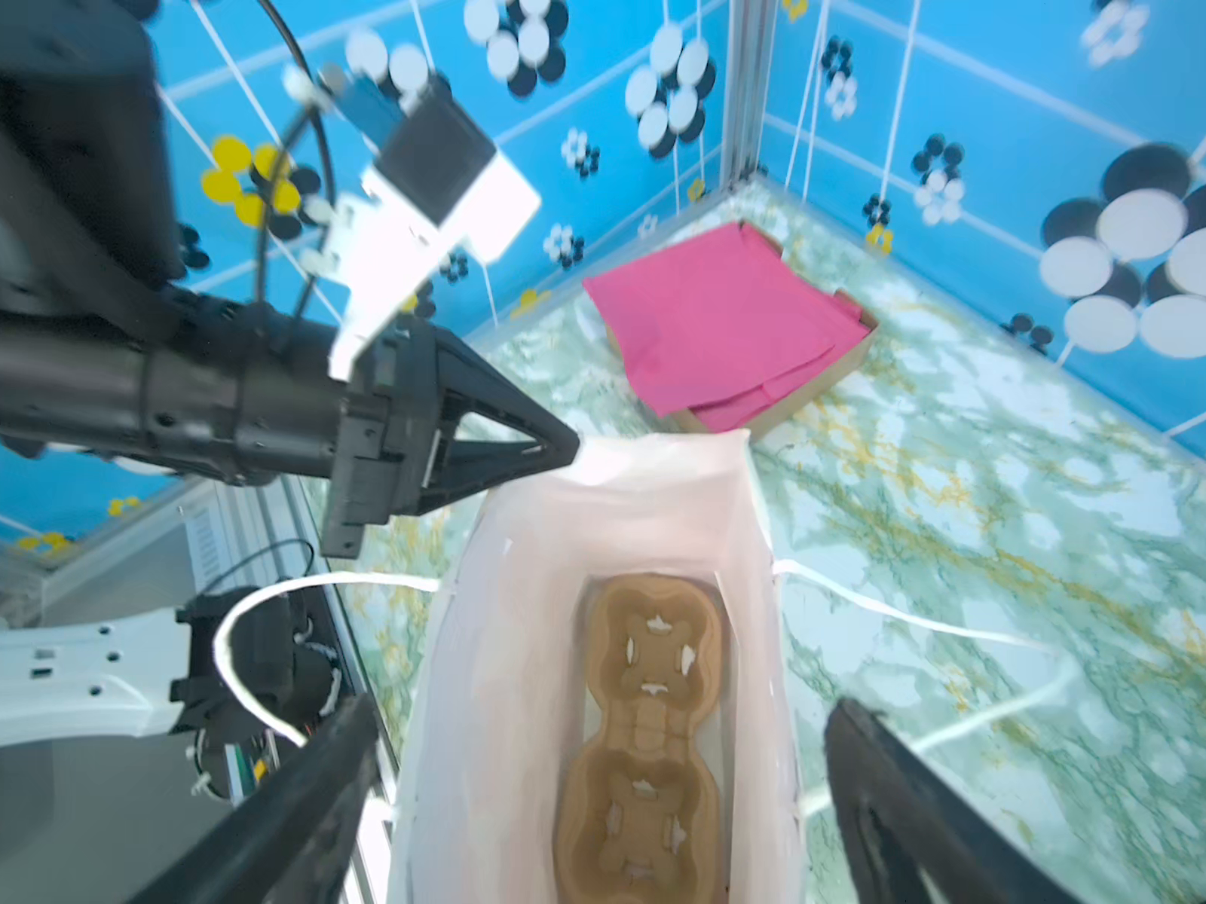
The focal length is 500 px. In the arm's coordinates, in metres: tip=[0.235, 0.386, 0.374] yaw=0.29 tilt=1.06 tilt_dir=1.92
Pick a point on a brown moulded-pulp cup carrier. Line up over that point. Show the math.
Brown moulded-pulp cup carrier: pixel (646, 728)
Going straight down, the gripper lands at: (646, 777)
Gap right in the image ≈ 0.002 m
Gap up in the image ≈ 0.029 m
Image right, in the arm's axes = (cos(yaw), sin(yaw)) = (cos(0.29), sin(0.29)) = (0.958, 0.286)
Image up, in the arm's axes = (-sin(yaw), cos(yaw)) = (-0.286, 0.958)
Move = gap right × image right + gap up × image up = 0.002 × (0.958, 0.286) + 0.029 × (-0.286, 0.958) = (-0.006, 0.028) m
Goal = tip + move = (0.235, 0.386) + (-0.006, 0.028) = (0.229, 0.414) m
Distance to move = √((-0.006)² + 0.028²) = 0.029 m
Lined up before the move (within 0.02 m)? 0.029 ≥ 0.02, so no
